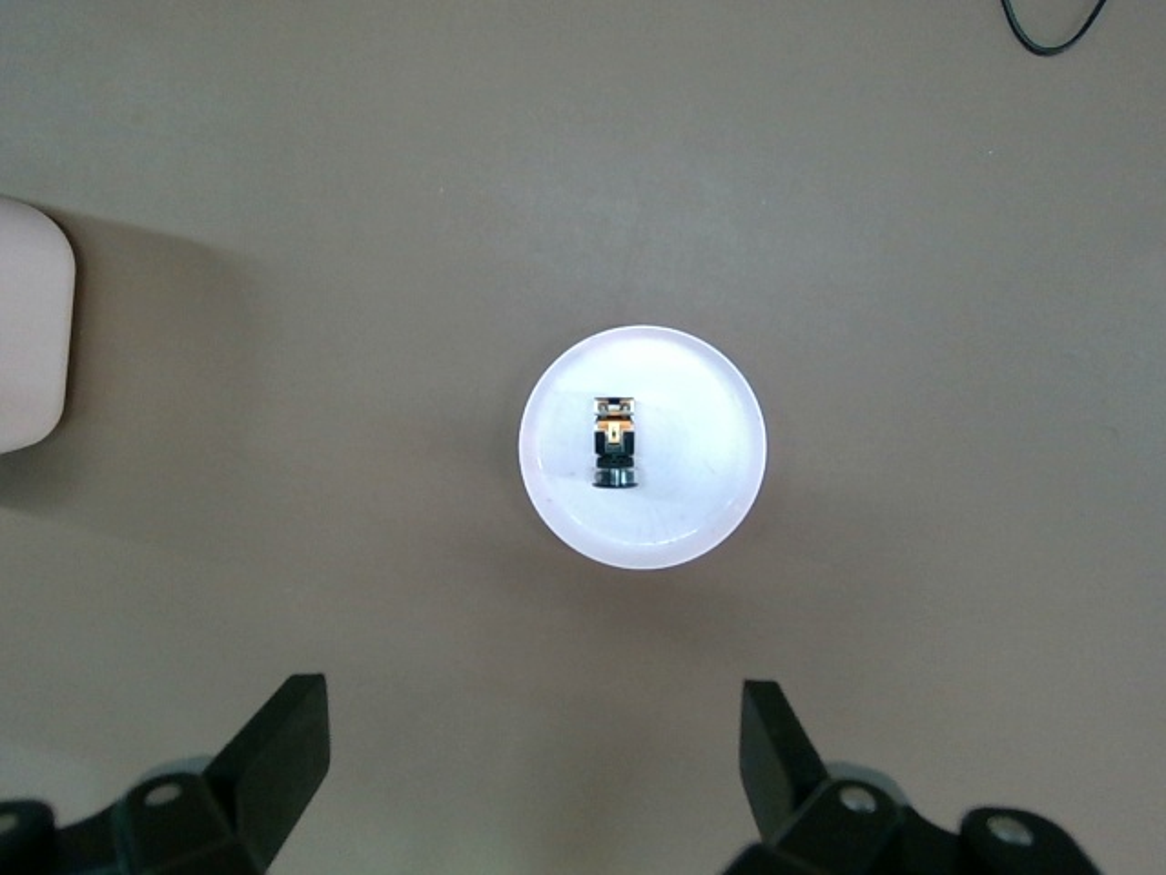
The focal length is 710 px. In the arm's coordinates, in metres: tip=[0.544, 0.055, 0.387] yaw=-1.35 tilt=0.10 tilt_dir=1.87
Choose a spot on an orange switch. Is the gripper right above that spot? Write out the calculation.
Orange switch: at (614, 445)
Going straight down, the gripper lands at: (616, 461)
Error right in the picture ≈ -0.001 m
Error up in the picture ≈ 0.013 m
Picture right, in the arm's axes = (cos(yaw), sin(yaw)) = (cos(-1.35), sin(-1.35)) = (0.219, -0.976)
Picture up, in the arm's axes = (-sin(yaw), cos(yaw)) = (0.976, 0.219)
Move = error right × picture right + error up × picture up = -0.001 × (0.219, -0.976) + 0.013 × (0.976, 0.219) = (0.012, 0.004) m
Goal = tip + move = (0.544, 0.055) + (0.012, 0.004) = (0.556, 0.059) m
Length of the move = √(0.012² + 0.004²) = 0.013 m
Lined up (within 0.02 m)? 0.013 < 0.02, so yes
